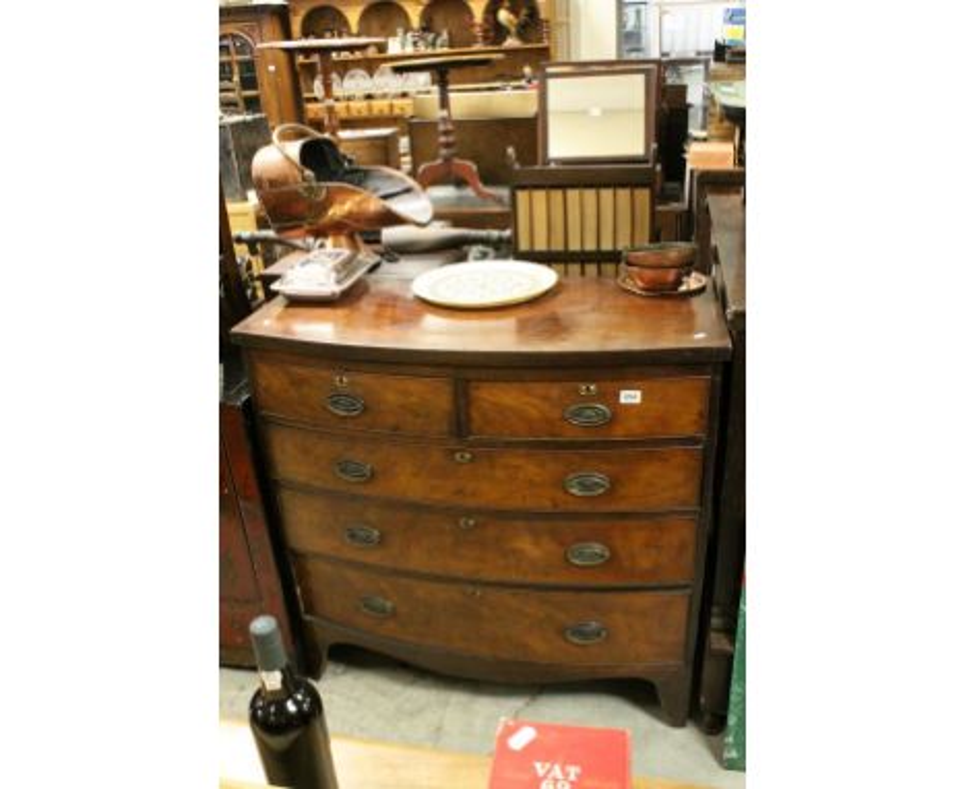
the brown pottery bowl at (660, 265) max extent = 16 centimeters
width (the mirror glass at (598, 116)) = 30 centimeters
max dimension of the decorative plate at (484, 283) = 34 centimeters
